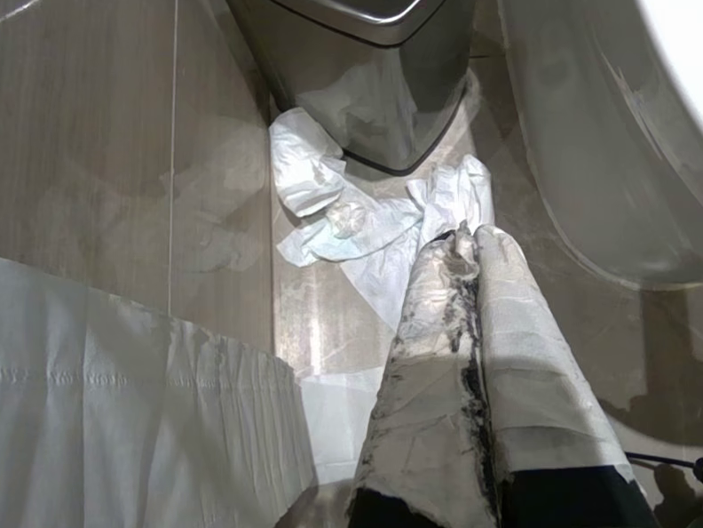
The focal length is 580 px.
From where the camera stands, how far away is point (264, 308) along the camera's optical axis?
0.684 m

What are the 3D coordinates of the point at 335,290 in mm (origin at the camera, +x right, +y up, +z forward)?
(-16, -32, 719)

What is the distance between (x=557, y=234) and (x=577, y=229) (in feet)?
0.130

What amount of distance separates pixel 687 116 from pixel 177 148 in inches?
14.53

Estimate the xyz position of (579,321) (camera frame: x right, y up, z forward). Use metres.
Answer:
(0.272, -0.068, 0.661)

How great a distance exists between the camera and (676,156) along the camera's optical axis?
304mm

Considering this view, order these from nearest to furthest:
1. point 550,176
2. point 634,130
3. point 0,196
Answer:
point 0,196, point 634,130, point 550,176

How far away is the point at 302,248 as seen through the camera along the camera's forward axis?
29.01 inches

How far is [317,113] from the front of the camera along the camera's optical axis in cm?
69.8

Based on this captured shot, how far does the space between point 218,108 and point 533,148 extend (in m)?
0.366

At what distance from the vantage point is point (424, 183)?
73.3cm

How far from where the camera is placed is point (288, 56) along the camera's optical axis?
1.946 ft

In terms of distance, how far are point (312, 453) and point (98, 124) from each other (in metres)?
0.425

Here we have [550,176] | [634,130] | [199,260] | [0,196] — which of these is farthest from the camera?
[550,176]

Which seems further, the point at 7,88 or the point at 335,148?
the point at 335,148

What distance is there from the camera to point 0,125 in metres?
0.278

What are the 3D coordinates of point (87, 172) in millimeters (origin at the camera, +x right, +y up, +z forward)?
(-147, 51, 345)

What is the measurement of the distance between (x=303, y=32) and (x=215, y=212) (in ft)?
0.589

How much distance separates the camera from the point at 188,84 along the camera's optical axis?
0.521 meters

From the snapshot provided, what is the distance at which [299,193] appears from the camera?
0.741 m

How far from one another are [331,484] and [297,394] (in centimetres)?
11.3

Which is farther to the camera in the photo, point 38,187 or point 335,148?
point 335,148
